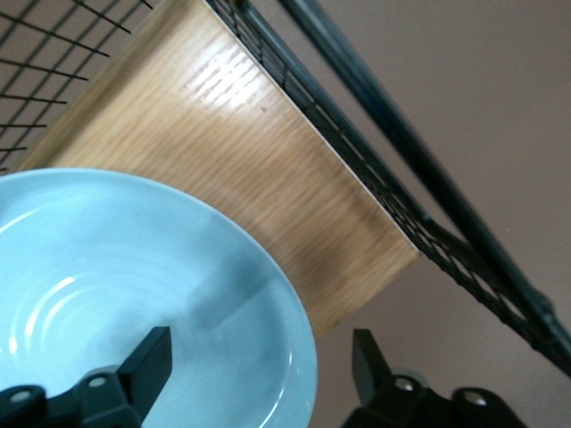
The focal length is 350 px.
(1) What lateral correction lines the TCP up with the plate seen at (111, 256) (mm)? Leave out the unit. Count right as positive.
Solution: -66
(2) As viewed from the wrist camera, by how much is the plate above or below the gripper's line (mm)? Leave out the unit. Use signs: + is up.
Solution: 43
(3) Tell me the distance from the camera to the plate. I need it in mm. Leave out the unit.
Solution: 150
